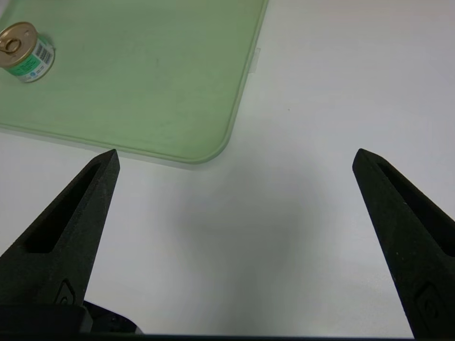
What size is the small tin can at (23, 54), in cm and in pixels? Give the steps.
Real span ≈ 7.5 cm
Endpoints: (1, 32), (43, 74)
Span in pixels = sqrt((43 - 1)^2 + (74 - 32)^2) = 59 px
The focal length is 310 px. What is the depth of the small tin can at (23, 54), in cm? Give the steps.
Distance = focal length * real span / span in pixels = 310 * 7.5 / 59 = 39.4 cm
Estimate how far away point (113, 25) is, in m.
0.380
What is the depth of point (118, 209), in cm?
30.0
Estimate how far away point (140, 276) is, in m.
0.273
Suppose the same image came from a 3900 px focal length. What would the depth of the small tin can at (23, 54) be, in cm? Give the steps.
Distance = focal length * real span / span in pixels = 3900 * 7.5 / 59 = 495.8 cm
